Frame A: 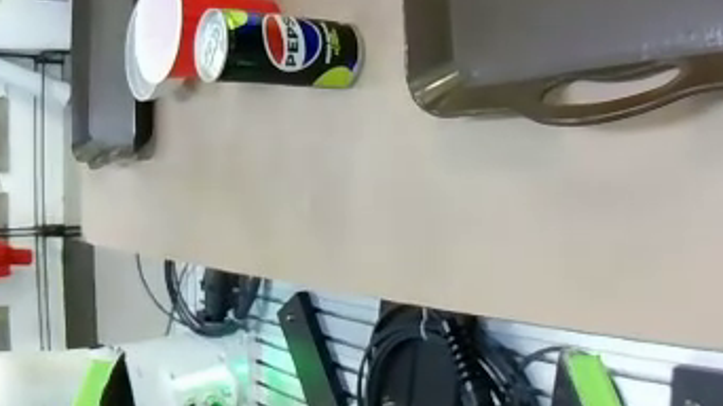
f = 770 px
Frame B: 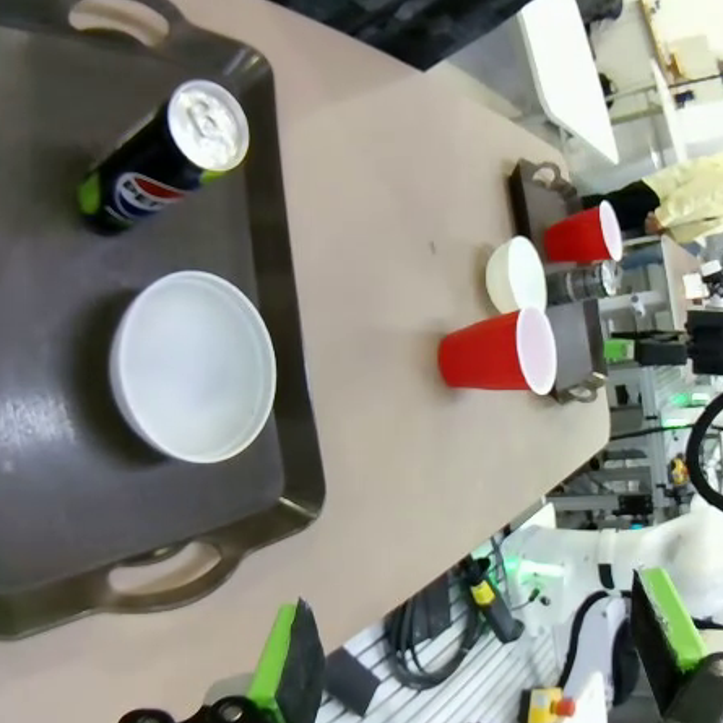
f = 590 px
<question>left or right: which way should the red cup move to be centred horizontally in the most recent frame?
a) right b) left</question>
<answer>b) left</answer>
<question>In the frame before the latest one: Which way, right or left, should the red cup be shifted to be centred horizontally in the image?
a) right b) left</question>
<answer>a) right</answer>
